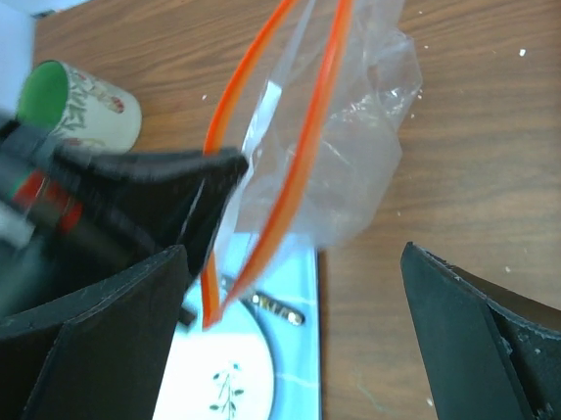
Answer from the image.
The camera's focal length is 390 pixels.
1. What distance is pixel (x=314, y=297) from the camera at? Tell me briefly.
Somewhere near 0.392 m.
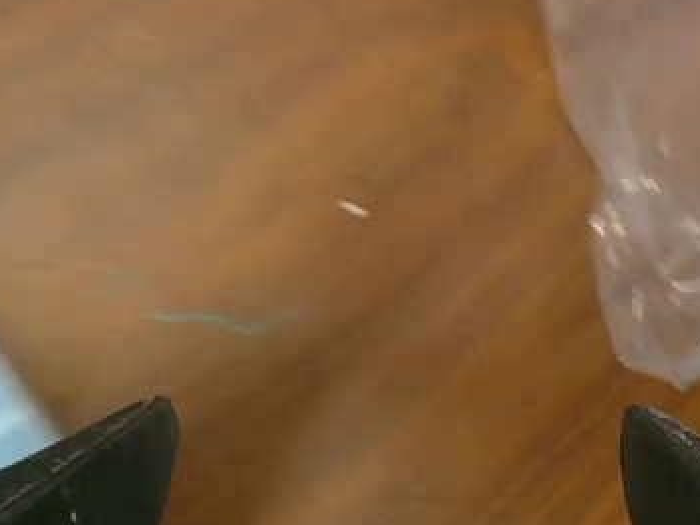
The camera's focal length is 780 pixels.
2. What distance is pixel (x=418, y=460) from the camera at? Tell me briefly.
Somewhere near 0.240 m.
